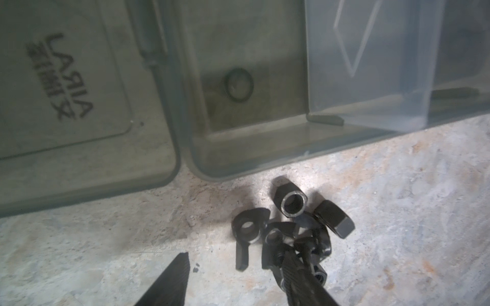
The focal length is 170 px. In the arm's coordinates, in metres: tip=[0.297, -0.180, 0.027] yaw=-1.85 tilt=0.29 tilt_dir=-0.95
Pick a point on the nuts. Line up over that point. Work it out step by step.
Nuts: at (291, 206)
Going straight down, the gripper lands at: (229, 235)
Error right in the picture ≈ 0.040 m
Error up in the picture ≈ 0.019 m
Picture right, in the arm's axes = (cos(yaw), sin(yaw)) = (cos(-1.85), sin(-1.85)) = (-0.276, -0.961)
Picture up, in the arm's axes = (-sin(yaw), cos(yaw)) = (0.961, -0.276)
Move = error right * picture right + error up * picture up = 0.040 * (-0.276, -0.961) + 0.019 * (0.961, -0.276) = (0.007, -0.044) m
Target = tip + move = (0.297, -0.180) + (0.007, -0.044) = (0.304, -0.224) m
Distance to move = sqrt(0.007^2 + (-0.044)^2) = 0.045 m
Already lined up (within 0.02 m)? 0.045 >= 0.02, so no
